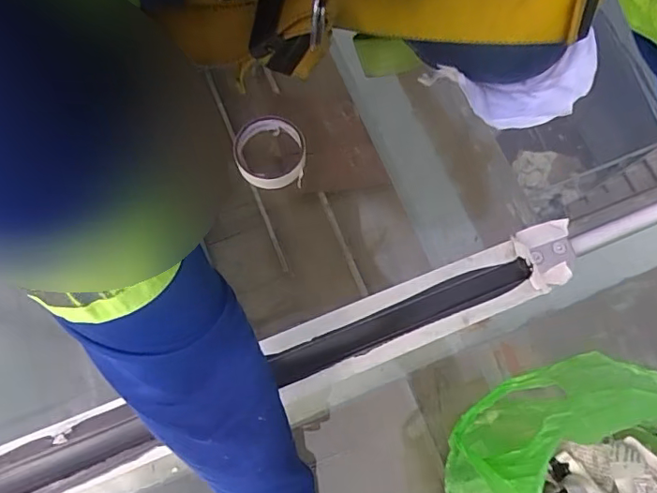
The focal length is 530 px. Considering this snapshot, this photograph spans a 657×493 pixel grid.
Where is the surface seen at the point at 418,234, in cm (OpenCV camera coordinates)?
(20.4, -2.7, 119.8)

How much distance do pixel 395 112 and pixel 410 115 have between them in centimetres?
3.6

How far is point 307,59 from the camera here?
49.3 centimetres

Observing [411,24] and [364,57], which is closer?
[411,24]

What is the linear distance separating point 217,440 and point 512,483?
0.202 m

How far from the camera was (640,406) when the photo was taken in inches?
15.82

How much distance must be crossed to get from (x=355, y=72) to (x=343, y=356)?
0.855 meters

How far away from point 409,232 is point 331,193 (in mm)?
201

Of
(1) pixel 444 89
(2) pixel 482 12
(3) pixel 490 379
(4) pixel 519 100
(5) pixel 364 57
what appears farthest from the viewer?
(1) pixel 444 89

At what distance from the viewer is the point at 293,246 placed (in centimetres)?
124.1

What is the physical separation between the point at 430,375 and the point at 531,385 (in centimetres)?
64.3

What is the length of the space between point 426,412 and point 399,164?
54.6cm

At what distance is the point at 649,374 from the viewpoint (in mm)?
421

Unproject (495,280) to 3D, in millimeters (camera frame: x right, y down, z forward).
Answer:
(193, 39, 612)

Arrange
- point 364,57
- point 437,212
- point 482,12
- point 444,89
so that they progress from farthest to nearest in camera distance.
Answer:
1. point 444,89
2. point 437,212
3. point 364,57
4. point 482,12

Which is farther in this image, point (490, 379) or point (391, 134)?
point (391, 134)

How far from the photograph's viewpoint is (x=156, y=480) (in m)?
0.872

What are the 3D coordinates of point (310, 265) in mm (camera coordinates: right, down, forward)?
(-41, 45, 1244)

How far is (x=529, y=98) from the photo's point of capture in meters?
0.532

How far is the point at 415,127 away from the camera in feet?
4.014

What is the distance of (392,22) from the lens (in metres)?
0.479

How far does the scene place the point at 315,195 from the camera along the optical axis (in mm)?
1233
